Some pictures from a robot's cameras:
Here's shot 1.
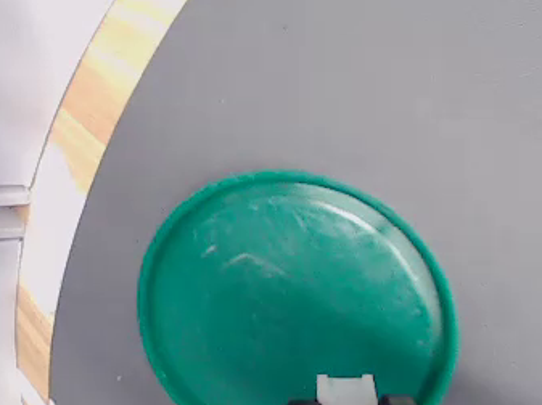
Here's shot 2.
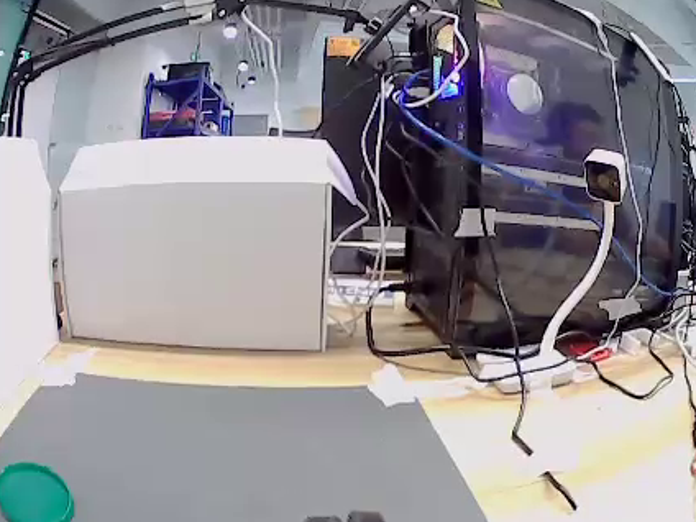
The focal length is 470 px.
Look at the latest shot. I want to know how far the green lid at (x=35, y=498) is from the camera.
The depth is 19 cm.
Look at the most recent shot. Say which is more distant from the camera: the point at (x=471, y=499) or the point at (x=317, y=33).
The point at (x=317, y=33) is deeper.
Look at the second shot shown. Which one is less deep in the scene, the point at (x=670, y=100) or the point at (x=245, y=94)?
The point at (x=670, y=100) is nearer the lens.
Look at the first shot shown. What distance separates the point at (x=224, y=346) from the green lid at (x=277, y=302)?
Straight line: 2 cm.
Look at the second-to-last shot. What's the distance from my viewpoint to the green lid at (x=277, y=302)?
Its depth is about 11 cm.
